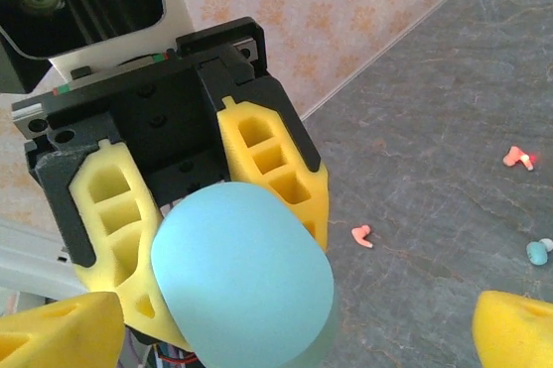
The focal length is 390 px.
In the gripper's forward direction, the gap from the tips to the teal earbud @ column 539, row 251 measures 21 cm.
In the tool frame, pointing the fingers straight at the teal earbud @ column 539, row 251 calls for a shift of 22 cm right and 15 cm down.
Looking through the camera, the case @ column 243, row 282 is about 9 cm away.
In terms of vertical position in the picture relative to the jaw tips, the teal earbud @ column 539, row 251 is further up.
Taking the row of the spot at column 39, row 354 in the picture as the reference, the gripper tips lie above it.
